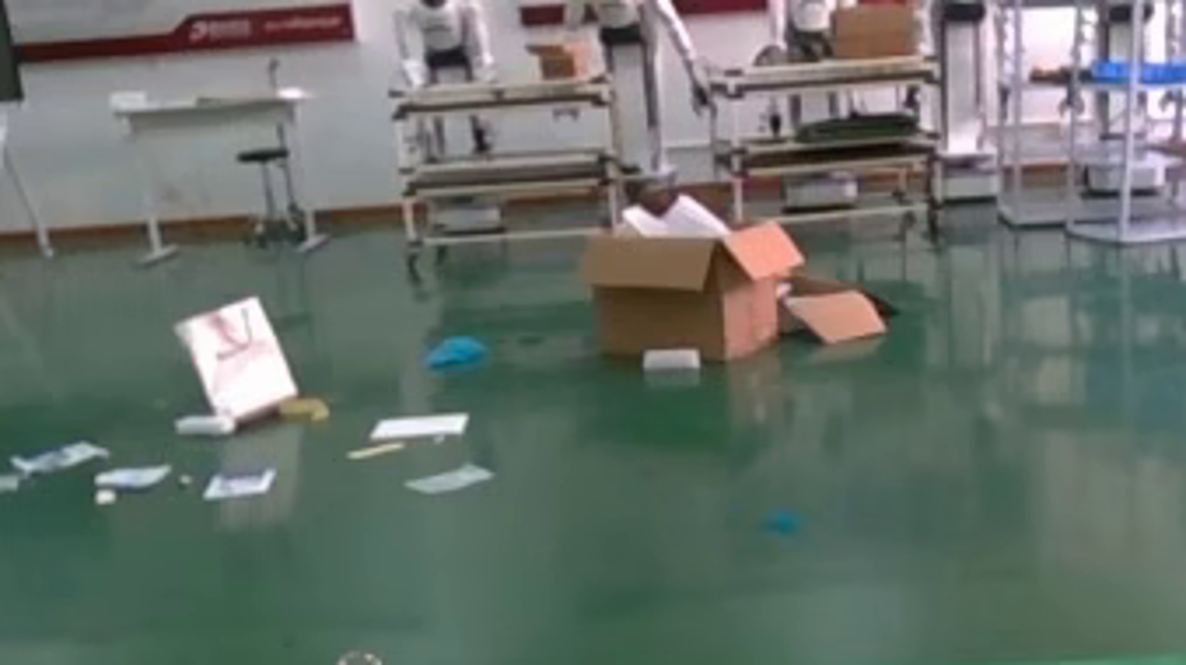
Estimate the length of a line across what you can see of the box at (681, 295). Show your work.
Actual size ≈ 59.0 cm
Endpoints: (597, 301), (775, 290)
Apparent size = sqrt((775 - 597)^2 + (301 - 290)^2) = 178 px
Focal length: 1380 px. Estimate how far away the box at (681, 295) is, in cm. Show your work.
Distance = focal length * actual size / apparent size = 1380 * 59.0 / 178 = 457.4 cm
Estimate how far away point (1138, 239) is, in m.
6.28
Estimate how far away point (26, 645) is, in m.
2.92
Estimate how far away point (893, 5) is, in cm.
655.7
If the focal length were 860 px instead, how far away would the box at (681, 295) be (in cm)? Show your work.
Distance = focal length * actual size / apparent size = 860 * 59.0 / 178 = 285.1 cm
